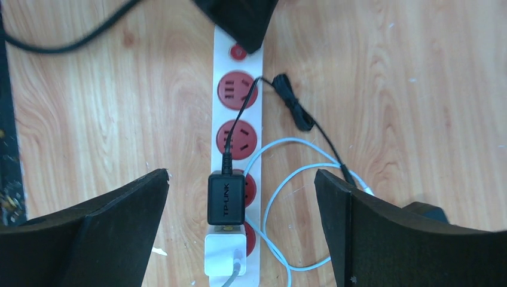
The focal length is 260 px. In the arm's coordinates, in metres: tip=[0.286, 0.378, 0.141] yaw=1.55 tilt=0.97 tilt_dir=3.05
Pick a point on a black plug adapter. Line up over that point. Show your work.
Black plug adapter: at (226, 185)
Where the gripper would land: (236, 173)
Gap right in the image ≈ -0.008 m
Gap up in the image ≈ -0.008 m
Image right, in the arm's axes = (cos(yaw), sin(yaw)) = (cos(1.55), sin(1.55)) = (0.021, 1.000)
Image up, in the arm's axes = (-sin(yaw), cos(yaw)) = (-1.000, 0.021)
Move = gap right × image right + gap up × image up = -0.008 × (0.021, 1.000) + (-0.008) × (-1.000, 0.021) = (0.008, -0.008) m
New position = tip + move = (0.286, 0.378) + (0.008, -0.008) = (0.294, 0.370) m
Distance to move = √(0.008² + (-0.008)²) = 0.011 m
Lined up before the move (within 0.02 m)? 0.011 < 0.02, so yes
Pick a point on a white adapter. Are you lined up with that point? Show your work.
White adapter: at (226, 237)
Where the gripper would land: (236, 173)
Gap right in the image ≈ -0.007 m
Gap up in the image ≈ -0.048 m
Image right, in the arm's axes = (cos(yaw), sin(yaw)) = (cos(1.55), sin(1.55)) = (0.021, 1.000)
Image up, in the arm's axes = (-sin(yaw), cos(yaw)) = (-1.000, 0.021)
Move = gap right × image right + gap up × image up = -0.007 × (0.021, 1.000) + (-0.048) × (-1.000, 0.021) = (0.048, -0.008) m
New position = tip + move = (0.286, 0.378) + (0.048, -0.008) = (0.334, 0.370) m
Distance to move = √(0.048² + (-0.008)²) = 0.049 m
Lined up (within 0.02 m)? 0.049 ≥ 0.02, so no
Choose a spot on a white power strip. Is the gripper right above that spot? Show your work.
White power strip: at (247, 65)
Where the gripper would land: (236, 173)
Gap right in the image ≈ 0.010 m
Gap up in the image ≈ 0.098 m
Image right, in the arm's axes = (cos(yaw), sin(yaw)) = (cos(1.55), sin(1.55)) = (0.021, 1.000)
Image up, in the arm's axes = (-sin(yaw), cos(yaw)) = (-1.000, 0.021)
Move = gap right × image right + gap up × image up = 0.010 × (0.021, 1.000) + 0.098 × (-1.000, 0.021) = (-0.098, 0.012) m
New position = tip + move = (0.286, 0.378) + (-0.098, 0.012) = (0.188, 0.390) m
Distance to move = √((-0.098)² + 0.012²) = 0.099 m
Lined up (within 0.02 m)? 0.099 ≥ 0.02, so no
